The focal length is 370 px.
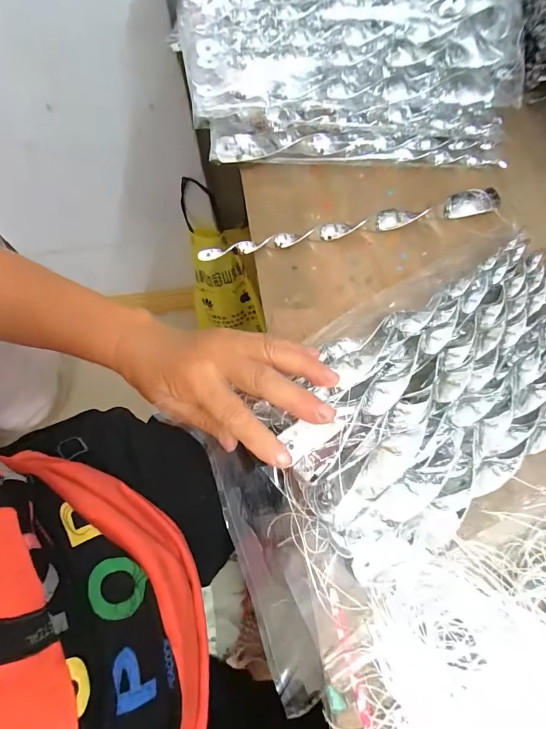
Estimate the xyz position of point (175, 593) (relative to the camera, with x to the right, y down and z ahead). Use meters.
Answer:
(-0.079, 0.185, 0.299)

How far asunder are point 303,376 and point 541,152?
15.83 inches

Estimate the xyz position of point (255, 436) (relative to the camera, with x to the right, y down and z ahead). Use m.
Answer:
(-0.011, 0.045, 0.232)

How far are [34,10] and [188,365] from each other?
2.258 feet

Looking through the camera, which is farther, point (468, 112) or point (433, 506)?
point (468, 112)

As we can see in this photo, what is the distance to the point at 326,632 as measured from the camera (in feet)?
0.783

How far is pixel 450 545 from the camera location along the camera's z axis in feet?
0.851

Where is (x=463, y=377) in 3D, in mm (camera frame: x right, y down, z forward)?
(139, 9, 269)

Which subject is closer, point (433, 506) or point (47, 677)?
point (47, 677)

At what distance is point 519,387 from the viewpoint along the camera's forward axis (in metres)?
0.278

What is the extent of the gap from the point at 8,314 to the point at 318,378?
233 millimetres

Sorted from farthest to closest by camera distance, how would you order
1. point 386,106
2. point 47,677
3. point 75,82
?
1. point 75,82
2. point 386,106
3. point 47,677

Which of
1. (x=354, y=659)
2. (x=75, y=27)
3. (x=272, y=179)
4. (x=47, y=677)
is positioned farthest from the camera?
(x=75, y=27)

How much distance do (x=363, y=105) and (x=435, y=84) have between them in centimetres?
6.9

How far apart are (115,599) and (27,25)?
81.2 centimetres

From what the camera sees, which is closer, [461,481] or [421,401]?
[461,481]

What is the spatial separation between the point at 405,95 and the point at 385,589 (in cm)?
39.6

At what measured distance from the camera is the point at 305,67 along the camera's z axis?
31.8 centimetres

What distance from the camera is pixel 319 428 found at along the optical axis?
0.256 m

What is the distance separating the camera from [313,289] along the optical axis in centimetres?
34.1

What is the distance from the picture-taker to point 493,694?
221 millimetres

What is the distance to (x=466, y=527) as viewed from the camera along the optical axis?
26.2 cm

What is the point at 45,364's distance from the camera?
0.863m
